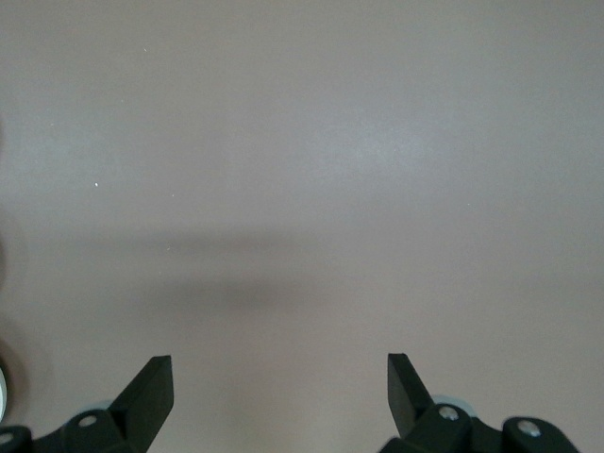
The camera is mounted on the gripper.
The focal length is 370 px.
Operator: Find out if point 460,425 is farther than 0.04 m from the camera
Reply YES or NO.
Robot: YES.
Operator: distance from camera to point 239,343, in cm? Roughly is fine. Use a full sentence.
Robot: The camera is separated from point 239,343 by 58 cm.
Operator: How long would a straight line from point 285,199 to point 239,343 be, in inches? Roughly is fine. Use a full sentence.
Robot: The Euclidean distance from point 285,199 to point 239,343 measures 9 in.
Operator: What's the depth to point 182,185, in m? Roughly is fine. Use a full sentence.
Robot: Point 182,185 lies at roughly 0.55 m from the camera.
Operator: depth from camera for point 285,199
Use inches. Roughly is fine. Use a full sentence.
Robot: From the lens, point 285,199 is about 22 in away.
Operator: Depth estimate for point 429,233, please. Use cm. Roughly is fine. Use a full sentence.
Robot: The distance from the camera to point 429,233 is 56 cm.
